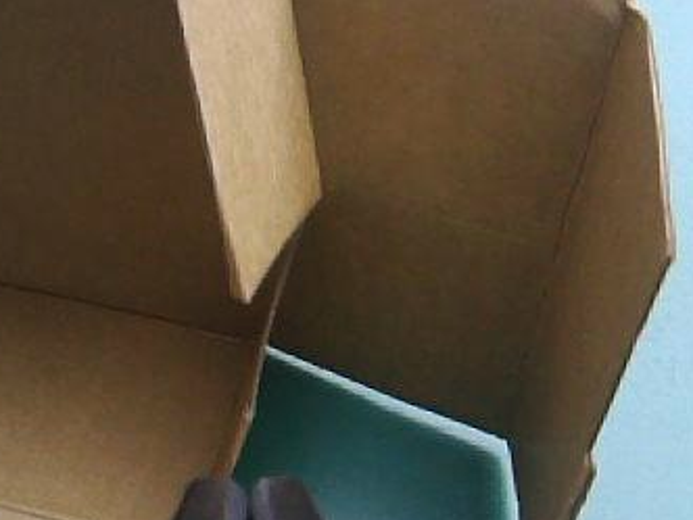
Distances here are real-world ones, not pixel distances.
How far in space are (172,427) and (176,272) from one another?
5.9cm

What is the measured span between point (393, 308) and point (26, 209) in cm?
14.1

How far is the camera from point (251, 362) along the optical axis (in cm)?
39.8

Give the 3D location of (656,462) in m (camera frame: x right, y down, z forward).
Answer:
(0.114, 0.075, 0.399)

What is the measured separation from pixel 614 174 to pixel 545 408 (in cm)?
8.7

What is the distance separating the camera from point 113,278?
1.308ft

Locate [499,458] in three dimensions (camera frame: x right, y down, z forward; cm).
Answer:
(5.7, 7.4, 39.4)

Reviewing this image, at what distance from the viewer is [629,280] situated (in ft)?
0.828

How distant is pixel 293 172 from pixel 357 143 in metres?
0.025

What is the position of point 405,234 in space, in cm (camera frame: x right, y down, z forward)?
(2.0, -0.8, 35.4)

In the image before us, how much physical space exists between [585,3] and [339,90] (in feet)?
0.253

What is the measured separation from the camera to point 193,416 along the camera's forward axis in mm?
386

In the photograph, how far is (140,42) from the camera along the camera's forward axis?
12.01 inches

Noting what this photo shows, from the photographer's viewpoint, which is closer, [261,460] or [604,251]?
[604,251]

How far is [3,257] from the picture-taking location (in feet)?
1.322

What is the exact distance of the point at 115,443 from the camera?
0.376 meters

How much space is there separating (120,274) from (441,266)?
0.127m

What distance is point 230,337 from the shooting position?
0.414m

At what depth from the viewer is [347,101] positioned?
12.75 inches
